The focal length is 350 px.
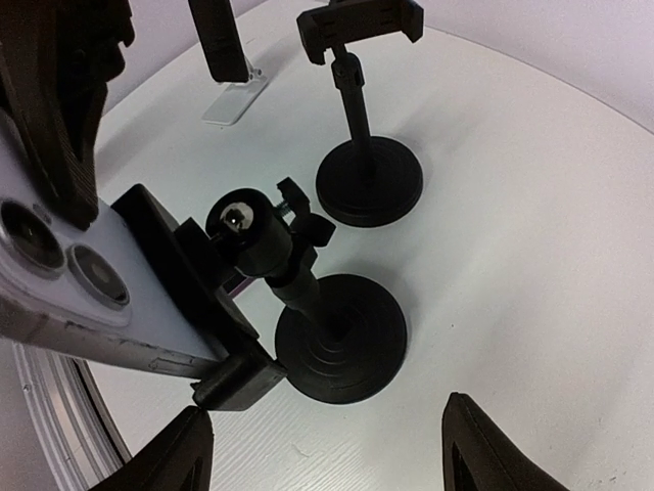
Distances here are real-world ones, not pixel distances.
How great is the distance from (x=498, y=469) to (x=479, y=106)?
1.406 ft

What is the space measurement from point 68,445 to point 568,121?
2.329 feet

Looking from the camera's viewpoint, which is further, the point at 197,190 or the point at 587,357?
the point at 197,190

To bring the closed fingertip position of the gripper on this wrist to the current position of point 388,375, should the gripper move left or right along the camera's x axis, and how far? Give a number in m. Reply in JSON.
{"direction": "right", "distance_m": 0.056}

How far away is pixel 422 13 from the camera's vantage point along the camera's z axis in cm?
17.2

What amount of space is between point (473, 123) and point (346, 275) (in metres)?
0.245

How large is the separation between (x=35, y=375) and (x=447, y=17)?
0.823 meters

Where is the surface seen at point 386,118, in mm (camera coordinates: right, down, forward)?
(82, -157, 409)

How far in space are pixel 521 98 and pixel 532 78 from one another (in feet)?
0.194

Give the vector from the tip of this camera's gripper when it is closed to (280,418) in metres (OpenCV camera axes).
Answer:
(-0.033, 0.093, 0.178)

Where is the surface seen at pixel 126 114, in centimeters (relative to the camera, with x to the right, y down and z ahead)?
(-38.3, -26.1, 59.0)

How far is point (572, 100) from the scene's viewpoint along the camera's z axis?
1.184ft

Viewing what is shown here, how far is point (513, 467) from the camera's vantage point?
0.056m

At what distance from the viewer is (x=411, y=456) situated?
23.4 centimetres

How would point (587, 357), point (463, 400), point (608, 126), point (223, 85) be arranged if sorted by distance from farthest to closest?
point (223, 85) → point (608, 126) → point (587, 357) → point (463, 400)

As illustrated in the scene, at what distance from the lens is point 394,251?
0.322m

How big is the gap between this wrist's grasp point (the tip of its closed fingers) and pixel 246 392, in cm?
2.3

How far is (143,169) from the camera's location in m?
0.478

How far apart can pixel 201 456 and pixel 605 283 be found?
346mm

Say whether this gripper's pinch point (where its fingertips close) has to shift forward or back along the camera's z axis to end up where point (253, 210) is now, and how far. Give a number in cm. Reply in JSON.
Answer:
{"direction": "forward", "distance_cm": 3.0}

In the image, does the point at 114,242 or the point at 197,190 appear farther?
the point at 197,190

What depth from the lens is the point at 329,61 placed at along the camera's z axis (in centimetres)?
49.1

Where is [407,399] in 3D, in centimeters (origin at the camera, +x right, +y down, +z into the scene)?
(7.0, 12.2, 25.7)

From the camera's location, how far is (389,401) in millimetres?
259

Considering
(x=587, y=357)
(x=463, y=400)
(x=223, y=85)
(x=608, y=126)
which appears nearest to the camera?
(x=463, y=400)

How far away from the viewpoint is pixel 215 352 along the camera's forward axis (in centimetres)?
9.2

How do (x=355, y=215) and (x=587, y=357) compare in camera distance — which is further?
(x=355, y=215)
